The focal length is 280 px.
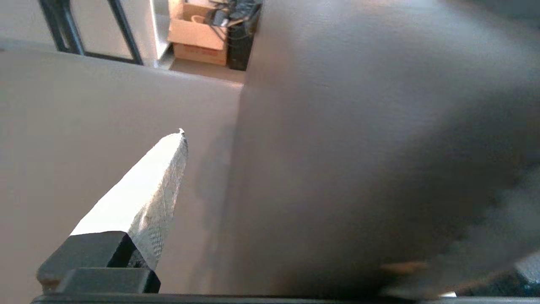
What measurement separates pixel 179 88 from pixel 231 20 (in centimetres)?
127.5

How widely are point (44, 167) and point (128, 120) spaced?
0.110 m

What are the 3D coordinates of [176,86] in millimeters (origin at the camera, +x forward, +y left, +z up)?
(444, 150, 111)

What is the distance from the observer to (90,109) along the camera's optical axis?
37.5 cm

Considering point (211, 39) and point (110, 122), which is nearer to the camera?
point (110, 122)

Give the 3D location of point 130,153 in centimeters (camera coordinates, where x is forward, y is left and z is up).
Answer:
(33.5, 17.0, 0.2)

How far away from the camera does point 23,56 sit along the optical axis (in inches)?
14.55

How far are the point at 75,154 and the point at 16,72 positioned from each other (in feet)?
0.519

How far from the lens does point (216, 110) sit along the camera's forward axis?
42.6cm

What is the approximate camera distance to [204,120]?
405 millimetres

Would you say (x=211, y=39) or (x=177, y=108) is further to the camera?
(x=211, y=39)

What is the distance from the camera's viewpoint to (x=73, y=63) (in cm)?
42.4

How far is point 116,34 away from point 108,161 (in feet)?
4.065

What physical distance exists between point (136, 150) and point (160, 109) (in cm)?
8.4

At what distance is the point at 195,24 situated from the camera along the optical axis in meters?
1.506

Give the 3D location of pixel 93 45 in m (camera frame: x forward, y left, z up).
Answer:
(1.325, 0.850, 0.527)

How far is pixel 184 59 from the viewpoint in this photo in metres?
1.599

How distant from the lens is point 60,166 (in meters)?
0.301

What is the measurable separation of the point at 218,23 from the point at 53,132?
141.3 centimetres

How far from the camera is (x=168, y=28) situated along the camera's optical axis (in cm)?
153.9
